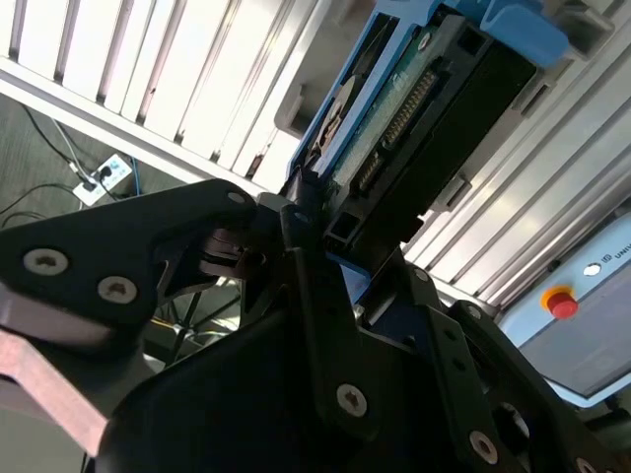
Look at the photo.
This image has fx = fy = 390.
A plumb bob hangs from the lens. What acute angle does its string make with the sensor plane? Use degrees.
~58 degrees
